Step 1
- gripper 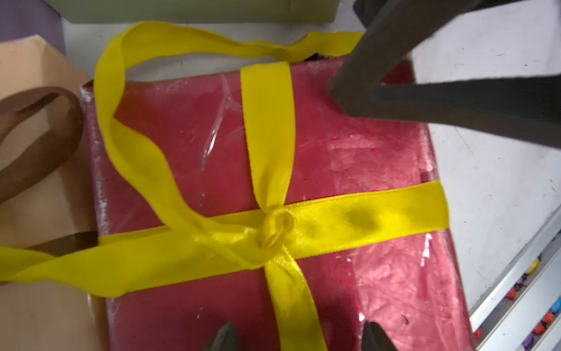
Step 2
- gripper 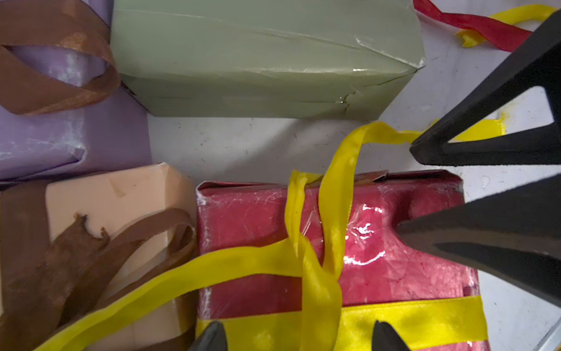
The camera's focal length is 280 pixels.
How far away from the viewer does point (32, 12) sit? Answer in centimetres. 13.7 cm, roughly.
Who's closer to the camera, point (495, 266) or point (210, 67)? Point (495, 266) is in front.
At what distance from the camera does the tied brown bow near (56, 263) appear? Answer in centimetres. It's 13.1 cm away.
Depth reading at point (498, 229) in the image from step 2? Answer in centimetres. It's about 7.9 cm away.
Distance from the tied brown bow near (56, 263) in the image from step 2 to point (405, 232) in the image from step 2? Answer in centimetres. 15.5 cm or so.
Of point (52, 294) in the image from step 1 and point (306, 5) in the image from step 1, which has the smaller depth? That's point (52, 294) in the image from step 1.
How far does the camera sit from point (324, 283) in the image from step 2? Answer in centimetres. Roughly 11.1 cm.
